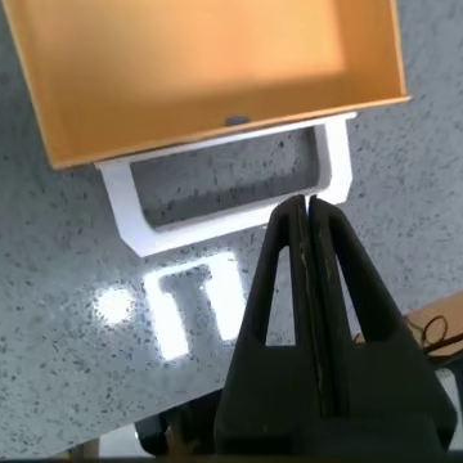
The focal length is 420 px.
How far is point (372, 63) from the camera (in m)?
0.263
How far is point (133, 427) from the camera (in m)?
0.278
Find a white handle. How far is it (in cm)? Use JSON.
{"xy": [148, 239], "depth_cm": 22.7}
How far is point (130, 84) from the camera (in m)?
0.242
